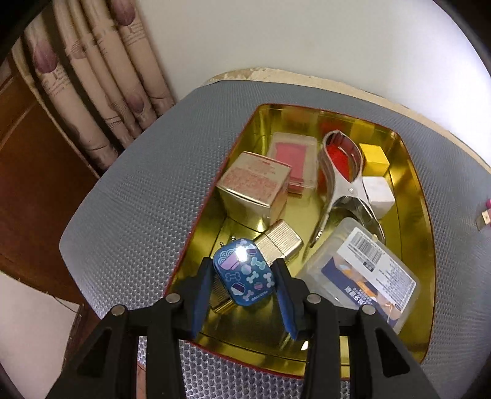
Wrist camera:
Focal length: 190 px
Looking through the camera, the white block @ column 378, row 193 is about 139 mm away.
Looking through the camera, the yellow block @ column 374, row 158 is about 160 mm away.
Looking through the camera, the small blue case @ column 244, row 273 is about 105 mm away.
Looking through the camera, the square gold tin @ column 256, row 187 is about 142 mm away.
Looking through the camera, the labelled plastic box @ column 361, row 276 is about 99 mm away.
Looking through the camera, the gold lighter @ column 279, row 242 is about 139 mm away.
